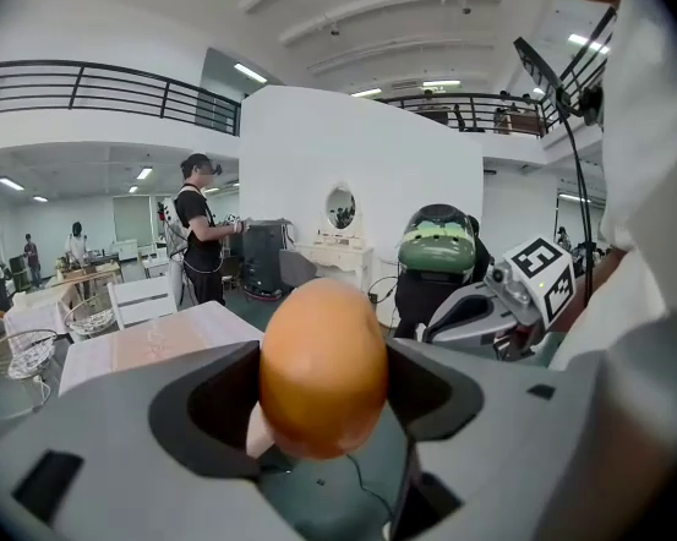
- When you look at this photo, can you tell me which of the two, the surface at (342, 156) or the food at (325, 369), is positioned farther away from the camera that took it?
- The more distant is the surface at (342, 156).
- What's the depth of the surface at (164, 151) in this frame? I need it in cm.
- Approximately 208.6 cm.
